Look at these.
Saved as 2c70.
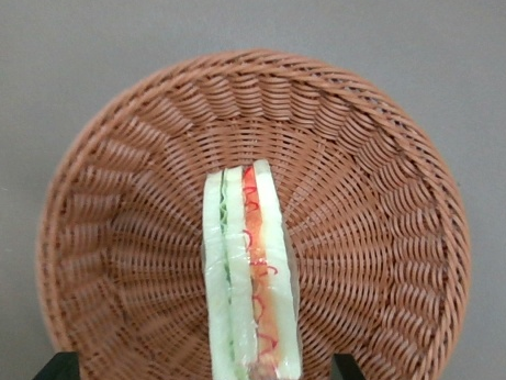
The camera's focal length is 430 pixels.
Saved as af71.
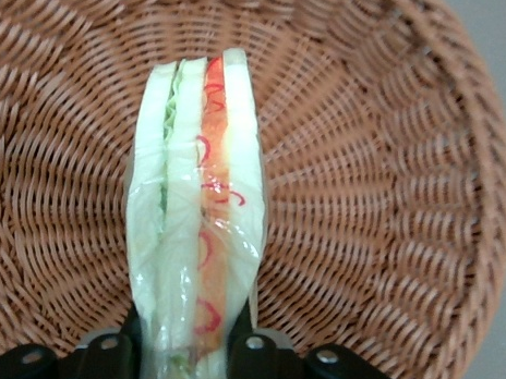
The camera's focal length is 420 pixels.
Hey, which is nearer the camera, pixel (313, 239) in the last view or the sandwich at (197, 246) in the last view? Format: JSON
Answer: {"result": "sandwich at (197, 246) in the last view"}
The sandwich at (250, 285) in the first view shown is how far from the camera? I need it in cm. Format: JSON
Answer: {"result_cm": 23.1}
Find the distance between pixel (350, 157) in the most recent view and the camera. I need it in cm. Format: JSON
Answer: {"result_cm": 23.1}
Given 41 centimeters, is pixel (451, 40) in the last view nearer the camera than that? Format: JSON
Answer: {"result": true}
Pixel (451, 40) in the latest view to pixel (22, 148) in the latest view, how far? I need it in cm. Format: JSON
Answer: {"result_cm": 21.8}
